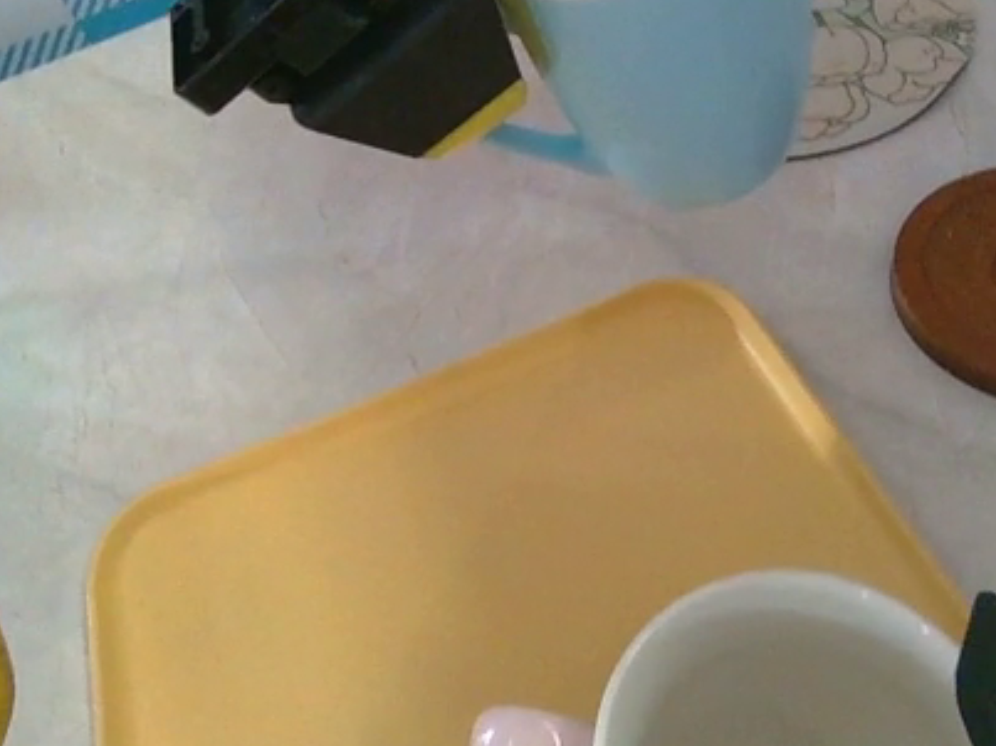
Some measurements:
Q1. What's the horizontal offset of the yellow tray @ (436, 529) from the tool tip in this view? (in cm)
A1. 1.5 centimetres to the left.

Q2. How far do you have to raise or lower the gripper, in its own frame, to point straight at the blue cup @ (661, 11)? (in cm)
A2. 2.9 centimetres up.

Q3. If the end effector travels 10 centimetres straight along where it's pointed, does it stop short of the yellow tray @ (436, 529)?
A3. Yes.

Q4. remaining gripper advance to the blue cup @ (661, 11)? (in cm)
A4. 16.6 centimetres.

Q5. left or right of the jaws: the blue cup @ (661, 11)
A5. Right.

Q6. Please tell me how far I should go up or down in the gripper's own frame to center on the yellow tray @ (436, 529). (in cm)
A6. 16.4 centimetres down.

